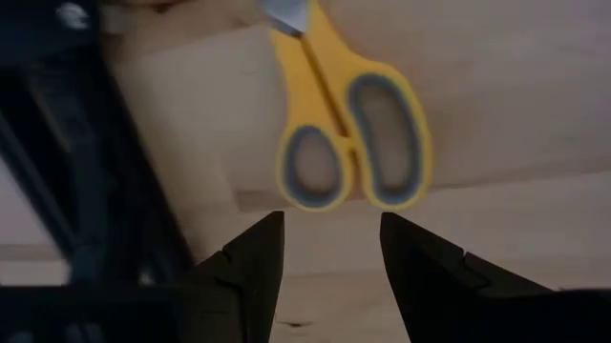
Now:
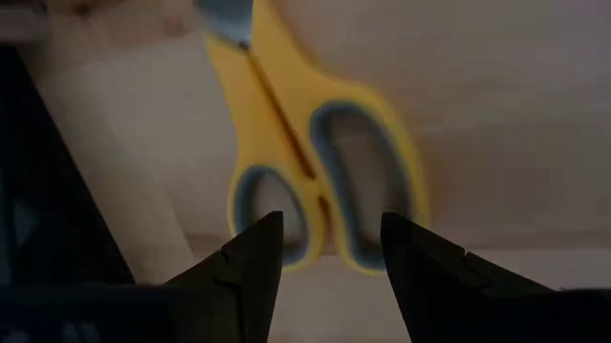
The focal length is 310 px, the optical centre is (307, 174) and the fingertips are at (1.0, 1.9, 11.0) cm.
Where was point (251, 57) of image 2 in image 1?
[303, 43]
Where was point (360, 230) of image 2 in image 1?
[383, 175]
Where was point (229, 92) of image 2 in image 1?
[285, 71]
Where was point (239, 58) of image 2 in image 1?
[296, 43]
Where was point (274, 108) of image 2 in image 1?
[319, 80]
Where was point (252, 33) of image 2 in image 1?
[306, 25]
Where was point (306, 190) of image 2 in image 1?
[341, 144]
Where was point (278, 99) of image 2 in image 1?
[323, 74]
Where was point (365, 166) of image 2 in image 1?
[386, 125]
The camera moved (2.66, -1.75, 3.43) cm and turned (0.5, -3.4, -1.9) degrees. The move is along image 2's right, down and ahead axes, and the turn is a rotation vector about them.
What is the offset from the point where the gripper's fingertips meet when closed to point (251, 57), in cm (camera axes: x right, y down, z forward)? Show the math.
Same point in image 1: (303, 43)
Lens distortion: small
Corrected for the turn = (303, 43) rotated by (-0.5, 3.4, 1.9) degrees = (326, 46)
Shift in x = 326 − 251 = 75 px
Pixels from centre = 326 − 307 = 19 px
Depth = (focal length × move right − pixels from centre × move ahead) ÷ shift = (310 × 2.66 − 19 × 3.43) ÷ 75 = (824.6 − 65.17) ÷ 75 = 759.43 ÷ 75 = 10.1 cm
Right of the camera = (x − centre x) × depth ÷ focal length = (251 − 307) × 10.1 ÷ 310 = -1.8 cm
Down from the camera = (y − centre y) × depth ÷ focal length = (57 − 174) × 10.1 ÷ 310 = -3.8 cm
From the fingertips = (right, down, depth) − fingertips = (-1.8, -3.8, 10.1) − (1.0, 1.9, 11.0) = (-2.8, -5.7, -0.9) cm
Between the fingers? no
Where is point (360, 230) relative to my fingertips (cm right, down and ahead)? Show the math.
Same point in image 1: (383, 175)
Lens distortion: small
Corrected for the turn = (383, 175) rotated by (-0.5, 3.4, 1.9) degrees = (403, 181)
Shift in y = 181 − 230 = -49 px
Pixels from centre = 181 − 174 = 7 px
Depth = (focal length × move down − pixels from centre × move ahead) ÷ shift = (310 × (-1.75) − 7 × 3.43) ÷ (-49) = (-542.5 − 24.01) ÷ (-49) = -566.51 ÷ (-49) = 11.6 cm
Right of the camera = (x − centre x) × depth ÷ focal length = (360 − 307) × 11.6 ÷ 310 = 2.0 cm
Down from the camera = (y − centre y) × depth ÷ focal length = (230 − 174) × 11.6 ÷ 310 = 2.1 cm
From the fingertips = (right, down, depth) − fingertips = (2.0, 2.1, 11.6) − (1.0, 1.9, 11.0) = (1.0, 0.2, 0.6) cm
Between the fingers? maybe
